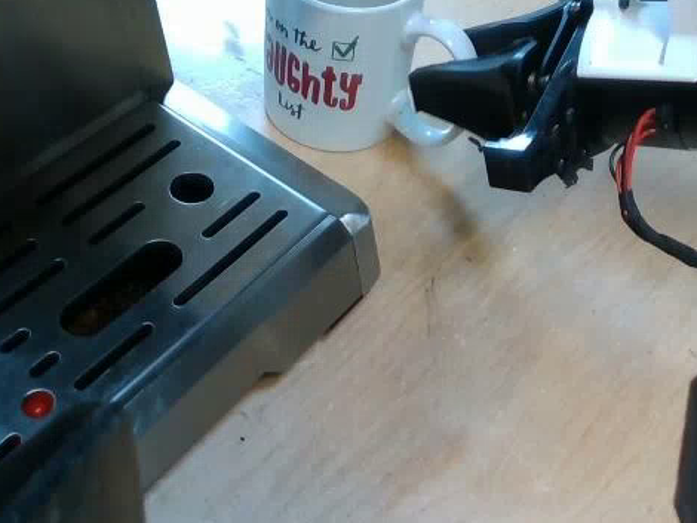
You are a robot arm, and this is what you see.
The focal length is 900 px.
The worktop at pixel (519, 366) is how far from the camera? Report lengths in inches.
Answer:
16 inches
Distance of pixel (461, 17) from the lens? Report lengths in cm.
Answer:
59 centimeters
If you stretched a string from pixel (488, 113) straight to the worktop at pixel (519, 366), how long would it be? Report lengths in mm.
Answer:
118 millimeters
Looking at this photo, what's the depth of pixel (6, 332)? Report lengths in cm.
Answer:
34 centimeters
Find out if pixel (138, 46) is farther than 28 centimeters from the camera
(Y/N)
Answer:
Y
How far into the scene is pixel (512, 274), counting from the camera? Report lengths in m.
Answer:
0.45 meters
